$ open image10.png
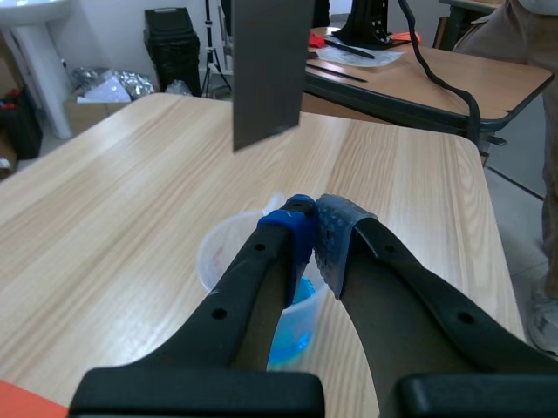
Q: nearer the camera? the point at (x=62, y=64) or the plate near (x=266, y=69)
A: Looks like the plate near (x=266, y=69).
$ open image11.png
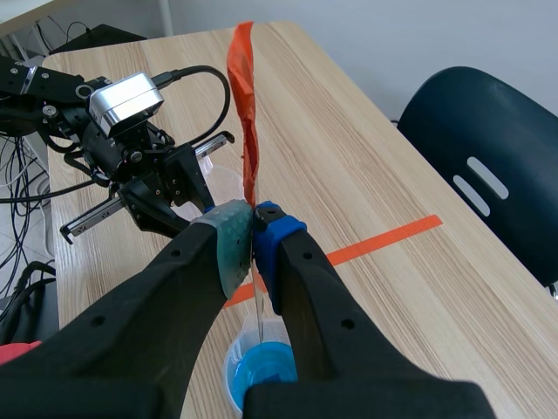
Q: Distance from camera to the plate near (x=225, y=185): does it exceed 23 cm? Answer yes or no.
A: Yes.
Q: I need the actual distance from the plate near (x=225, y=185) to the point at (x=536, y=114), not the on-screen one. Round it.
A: ~57 cm
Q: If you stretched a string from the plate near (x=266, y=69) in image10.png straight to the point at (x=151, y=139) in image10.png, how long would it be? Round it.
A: 45 cm
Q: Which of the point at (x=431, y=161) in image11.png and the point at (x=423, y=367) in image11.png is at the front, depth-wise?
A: That's the point at (x=423, y=367) in image11.png.
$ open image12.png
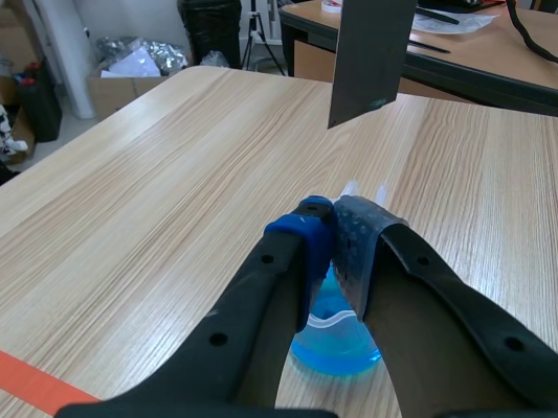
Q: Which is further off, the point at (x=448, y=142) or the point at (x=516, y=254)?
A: I think the point at (x=448, y=142).
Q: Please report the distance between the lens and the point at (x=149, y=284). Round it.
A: The camera is 34 cm from the point at (x=149, y=284).
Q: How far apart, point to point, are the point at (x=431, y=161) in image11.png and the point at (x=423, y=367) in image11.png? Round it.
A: Just about 50 cm.
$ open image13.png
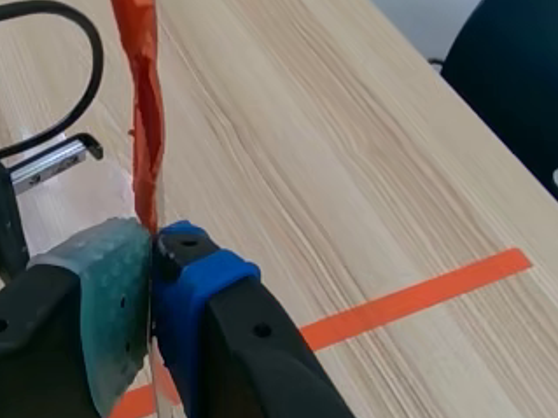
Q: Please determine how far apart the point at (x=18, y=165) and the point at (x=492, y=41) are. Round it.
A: I'd say 58 cm.
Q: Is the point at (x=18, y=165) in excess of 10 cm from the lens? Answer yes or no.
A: Yes.
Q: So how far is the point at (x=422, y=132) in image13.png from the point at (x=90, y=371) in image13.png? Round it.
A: It's about 56 cm.
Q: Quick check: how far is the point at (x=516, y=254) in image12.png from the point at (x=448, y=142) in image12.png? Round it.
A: I'd say 19 cm.
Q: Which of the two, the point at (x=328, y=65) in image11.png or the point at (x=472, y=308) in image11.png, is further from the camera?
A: Farther: the point at (x=328, y=65) in image11.png
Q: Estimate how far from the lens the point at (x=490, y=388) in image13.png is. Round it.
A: Its depth is about 48 cm.
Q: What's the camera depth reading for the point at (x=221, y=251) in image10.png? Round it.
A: Maybe 25 cm.
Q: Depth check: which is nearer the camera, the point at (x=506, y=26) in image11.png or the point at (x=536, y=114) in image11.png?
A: The point at (x=536, y=114) in image11.png, by the look of it.
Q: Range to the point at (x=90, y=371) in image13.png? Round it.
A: Looks like 10 cm.
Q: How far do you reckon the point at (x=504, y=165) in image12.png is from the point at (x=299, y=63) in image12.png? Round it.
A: Looks like 67 cm.
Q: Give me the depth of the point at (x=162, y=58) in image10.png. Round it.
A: Depth: 207 cm.
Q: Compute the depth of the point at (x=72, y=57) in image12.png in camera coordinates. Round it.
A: 213 cm from the camera.
